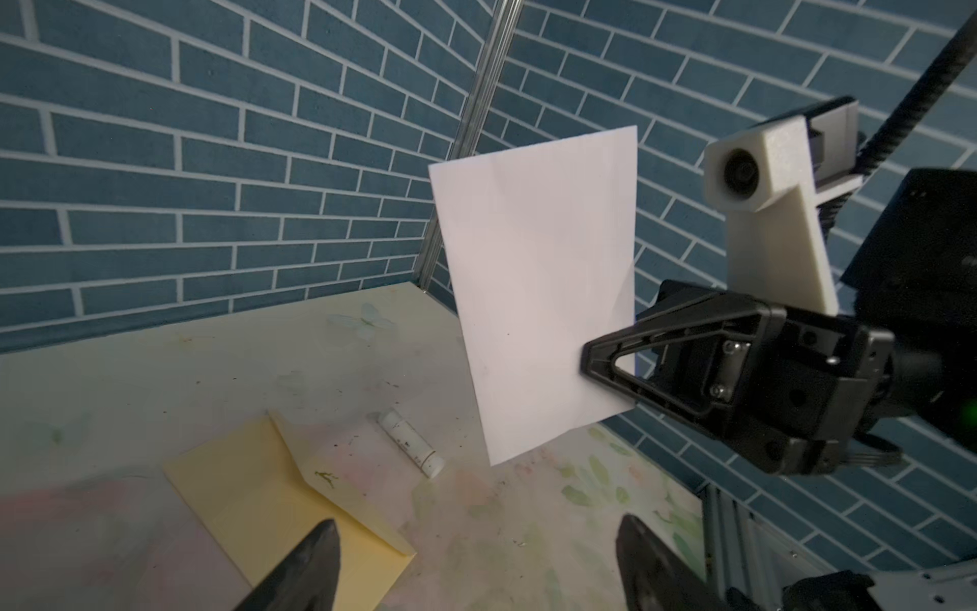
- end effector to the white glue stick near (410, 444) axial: 25 centimeters.
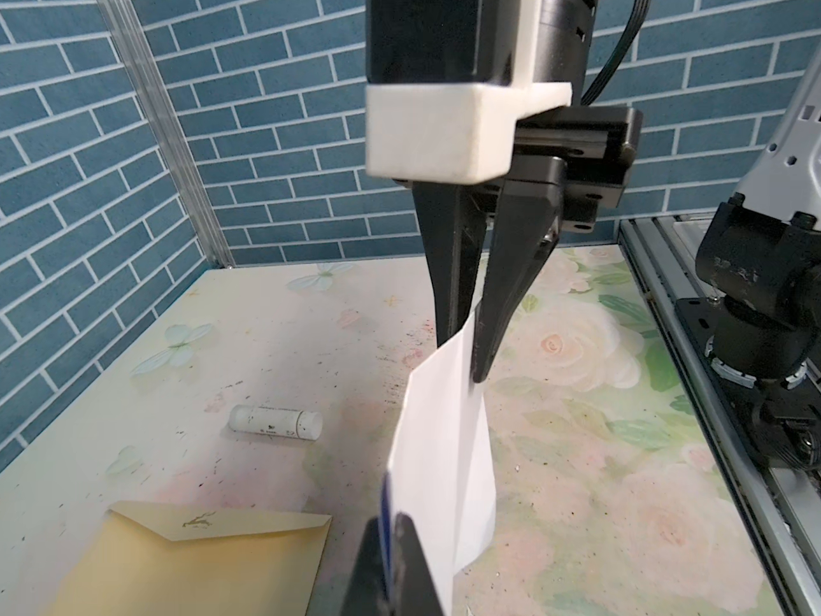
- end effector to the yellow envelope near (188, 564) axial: 16 centimeters.
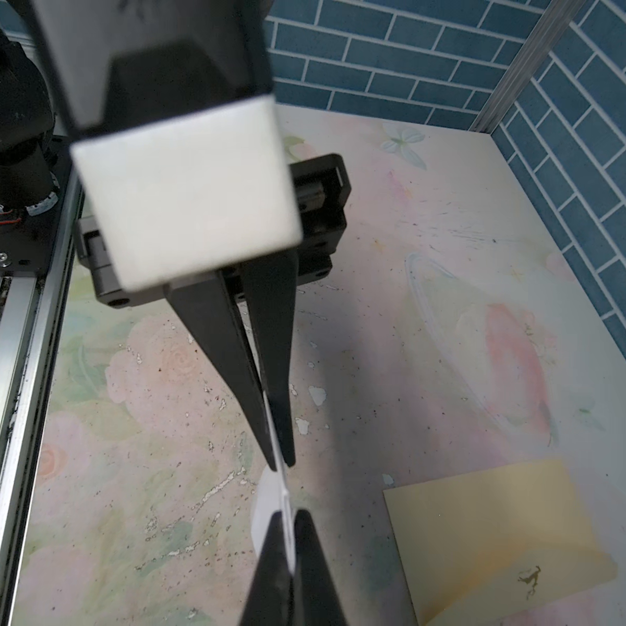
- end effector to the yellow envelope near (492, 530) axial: 16 centimeters.
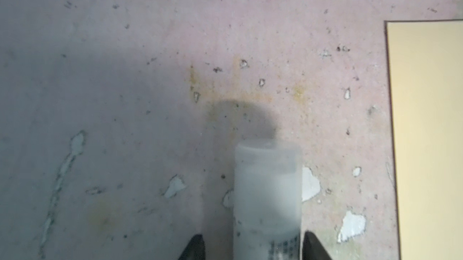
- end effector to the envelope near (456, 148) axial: 5 centimeters.
